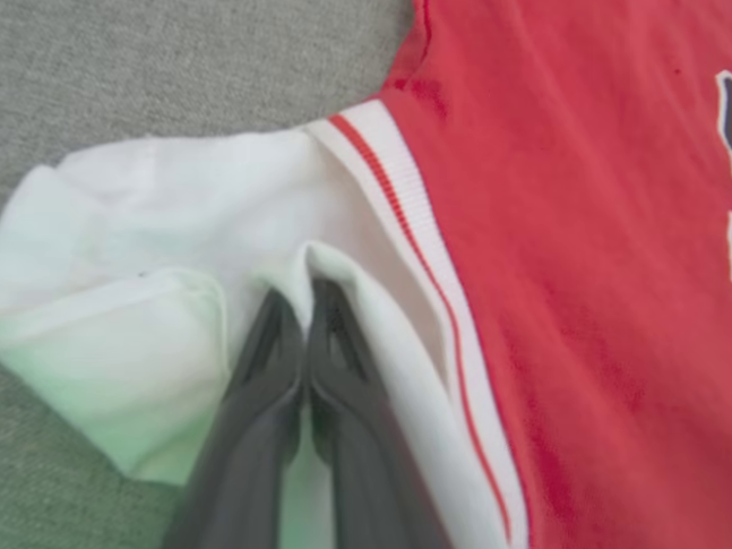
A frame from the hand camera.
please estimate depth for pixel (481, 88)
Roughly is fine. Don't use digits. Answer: thirteen centimetres
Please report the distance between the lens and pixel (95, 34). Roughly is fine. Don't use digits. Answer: eleven centimetres
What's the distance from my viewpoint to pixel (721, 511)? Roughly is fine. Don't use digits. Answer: twelve centimetres
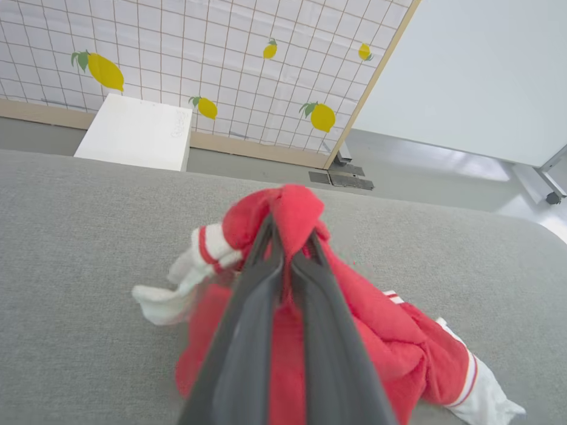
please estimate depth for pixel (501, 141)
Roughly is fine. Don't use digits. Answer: one hundred thirty-two centimetres
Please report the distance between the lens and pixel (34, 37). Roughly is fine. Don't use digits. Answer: sixty-three centimetres
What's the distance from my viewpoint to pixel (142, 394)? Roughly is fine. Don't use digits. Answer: twenty-two centimetres
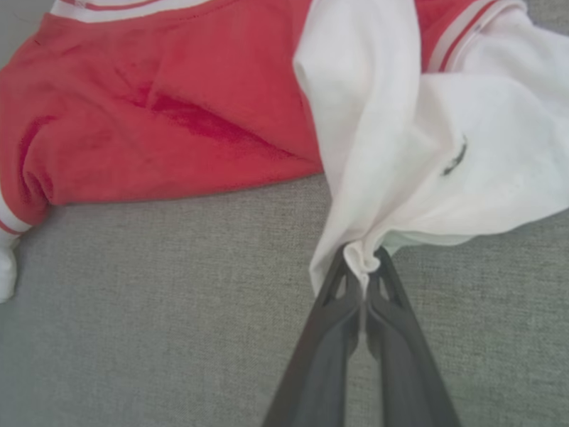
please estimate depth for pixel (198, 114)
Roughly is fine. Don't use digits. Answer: seventeen centimetres
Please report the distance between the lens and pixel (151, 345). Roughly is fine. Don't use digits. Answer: nineteen centimetres
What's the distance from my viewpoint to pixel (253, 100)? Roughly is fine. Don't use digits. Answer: fifteen centimetres
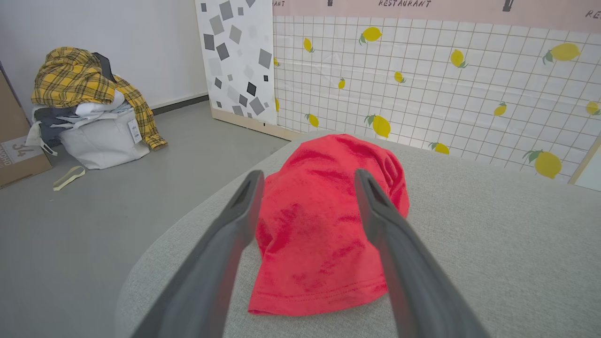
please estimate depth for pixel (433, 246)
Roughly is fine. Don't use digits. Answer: twenty-six centimetres
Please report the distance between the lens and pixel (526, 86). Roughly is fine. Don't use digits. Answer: seventy-one centimetres
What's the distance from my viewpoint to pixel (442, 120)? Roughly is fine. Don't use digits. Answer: eighty-nine centimetres
